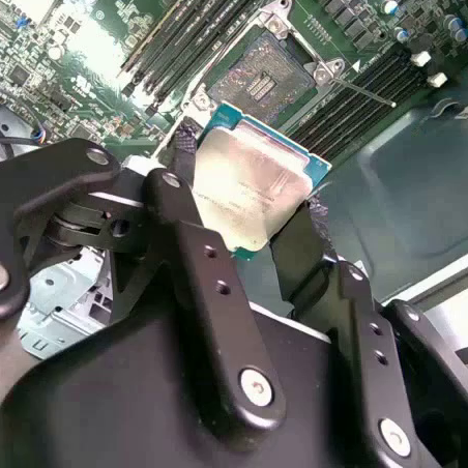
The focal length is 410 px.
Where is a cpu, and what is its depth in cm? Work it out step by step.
Location: (254, 182)
Edge pixels: (194, 154), (292, 214)
Apparent size = sqrt((292 - 194)^2 + (214 - 154)^2) = 115 px
True size: about 4.2 cm
Distance = focal length * true size / apparent size = 410 * 4.2 / 115 = 15.0 cm
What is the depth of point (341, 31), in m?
0.274
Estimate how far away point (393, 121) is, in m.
0.311
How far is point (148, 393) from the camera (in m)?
0.060
